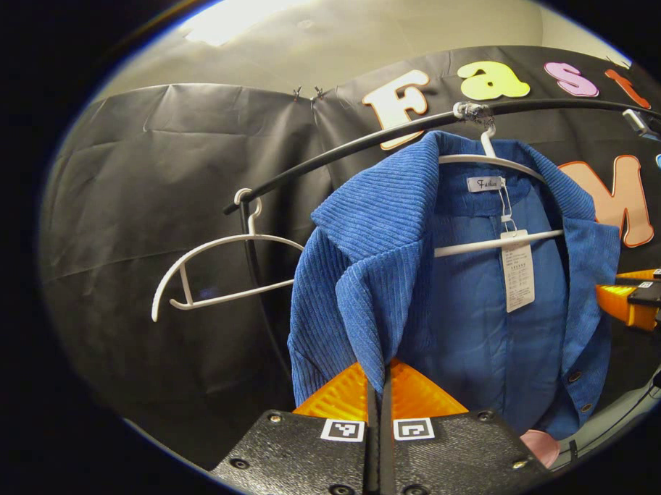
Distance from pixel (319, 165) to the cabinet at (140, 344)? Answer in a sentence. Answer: I can't find the cabinet in this picture.
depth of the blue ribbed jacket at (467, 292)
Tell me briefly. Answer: Estimated at 6.7 in.
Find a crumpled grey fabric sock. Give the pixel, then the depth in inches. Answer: I can't answer that: there isn't a crumpled grey fabric sock in the photo.
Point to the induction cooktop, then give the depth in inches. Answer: This photo doesn't show any induction cooktop.
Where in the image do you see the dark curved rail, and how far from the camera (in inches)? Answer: (352, 145), 9.8 in
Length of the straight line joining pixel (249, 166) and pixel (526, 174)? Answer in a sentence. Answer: It's about 25.0 in.
